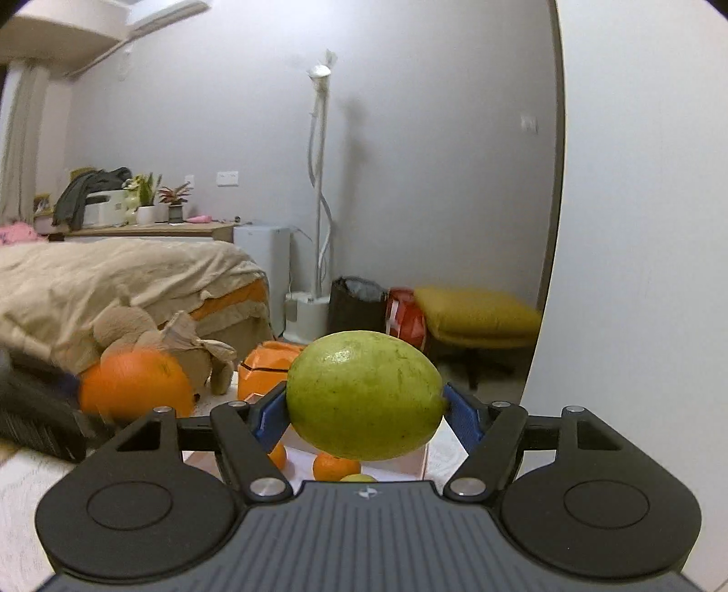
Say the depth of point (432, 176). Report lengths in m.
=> 1.688 meters
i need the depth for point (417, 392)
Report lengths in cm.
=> 11.0 centimeters
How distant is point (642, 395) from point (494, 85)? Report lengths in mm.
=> 1770 millimeters
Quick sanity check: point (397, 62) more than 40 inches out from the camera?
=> yep
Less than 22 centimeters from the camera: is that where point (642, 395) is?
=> nope
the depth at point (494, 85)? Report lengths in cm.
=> 148.3 centimeters
